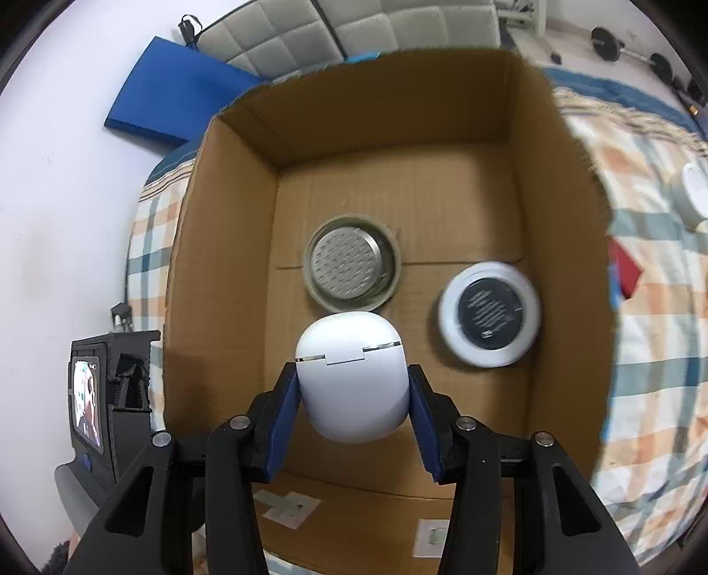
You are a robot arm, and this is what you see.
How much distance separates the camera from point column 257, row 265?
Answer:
25.0 centimeters.
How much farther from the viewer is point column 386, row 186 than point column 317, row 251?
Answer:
4.9 centimeters.
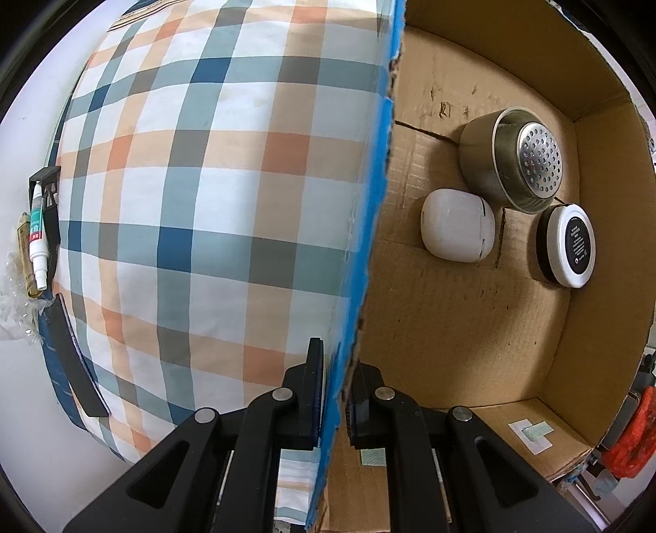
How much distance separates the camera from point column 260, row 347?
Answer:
17.1 centimeters.
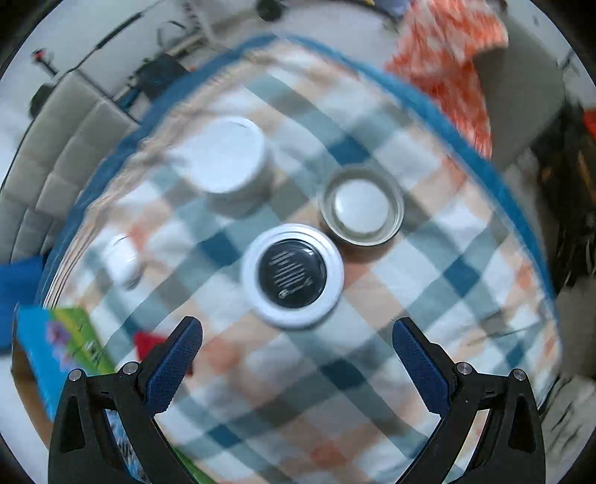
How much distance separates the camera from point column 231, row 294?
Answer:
18.0 centimeters.
